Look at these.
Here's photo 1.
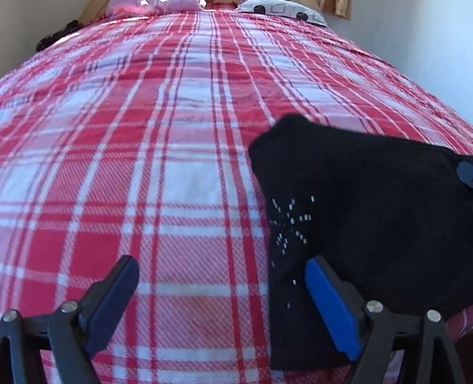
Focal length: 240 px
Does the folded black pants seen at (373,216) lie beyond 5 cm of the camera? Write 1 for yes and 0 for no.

1

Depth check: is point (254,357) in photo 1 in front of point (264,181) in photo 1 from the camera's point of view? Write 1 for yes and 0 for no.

1

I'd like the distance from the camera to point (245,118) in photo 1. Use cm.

24.1 cm.

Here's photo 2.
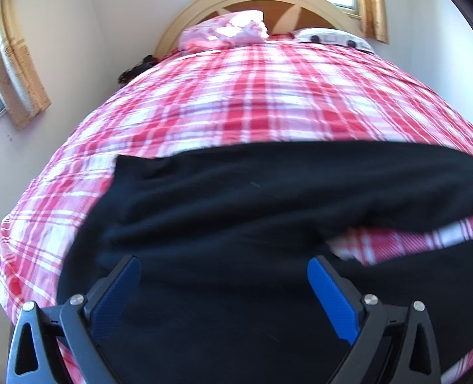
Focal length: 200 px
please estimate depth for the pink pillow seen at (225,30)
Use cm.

90.5 cm.

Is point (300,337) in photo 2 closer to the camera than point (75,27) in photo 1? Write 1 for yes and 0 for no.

1

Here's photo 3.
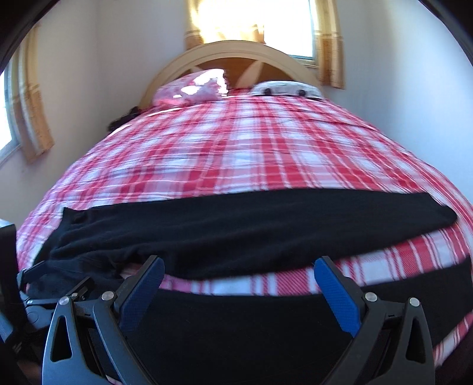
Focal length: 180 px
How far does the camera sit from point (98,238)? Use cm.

23.8 cm.

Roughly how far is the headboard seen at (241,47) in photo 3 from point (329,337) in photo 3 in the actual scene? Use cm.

186.6 cm.

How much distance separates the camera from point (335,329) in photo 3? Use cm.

12.2 cm.

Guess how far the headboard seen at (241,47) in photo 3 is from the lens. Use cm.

118.8 cm.

